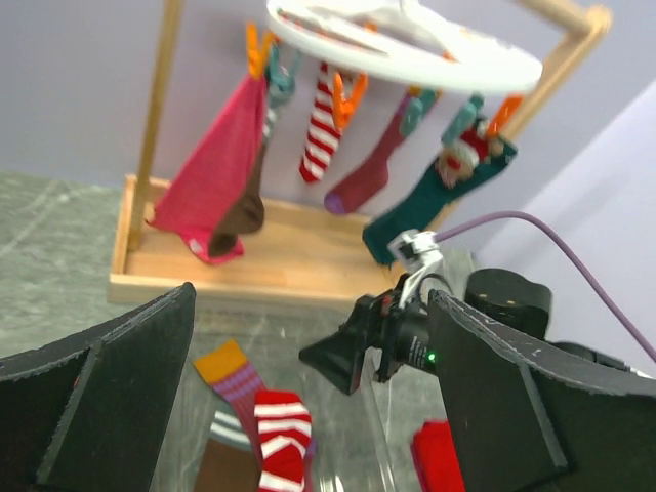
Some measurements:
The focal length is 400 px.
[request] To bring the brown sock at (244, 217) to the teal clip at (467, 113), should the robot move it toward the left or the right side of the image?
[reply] right
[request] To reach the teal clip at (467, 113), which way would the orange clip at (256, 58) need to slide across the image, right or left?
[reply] right
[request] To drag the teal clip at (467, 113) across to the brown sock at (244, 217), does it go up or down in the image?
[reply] down
